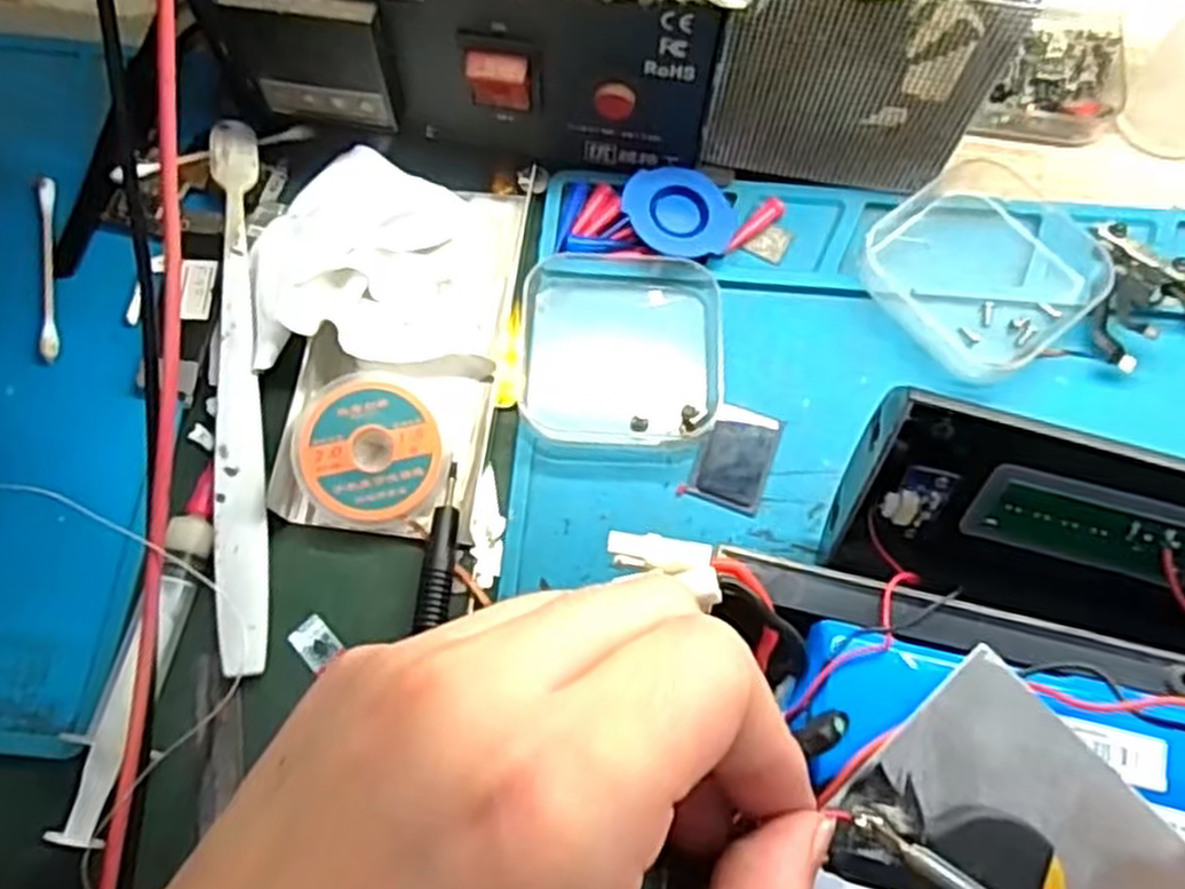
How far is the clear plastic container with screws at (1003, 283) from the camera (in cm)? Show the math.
Edge pixels: (917, 193), (1057, 346)
True span: about 6.7 cm
Span in pixels = sqrt((1057 - 917)^2 + (346 - 193)^2) = 207 px
Focal length: about 900 px
Depth = focal length * true span / span in pixels = 900 * 6.7 / 207 = 29.1 cm
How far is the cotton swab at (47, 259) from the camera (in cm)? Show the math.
Edge pixels: (47, 176), (48, 365)
True span: about 6.3 cm
Span in pixels = sqrt((48 - 47)^2 + (365 - 176)^2) = 189 px
Depth = focal length * true span / span in pixels = 900 * 6.3 / 189 = 30.0 cm
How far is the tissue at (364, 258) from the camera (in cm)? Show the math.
Edge pixels: (252, 255), (507, 255)
True span: about 8.3 cm
Span in pixels = 507 - 252 = 255 px
Depth = focal length * true span / span in pixels = 900 * 8.3 / 255 = 29.3 cm
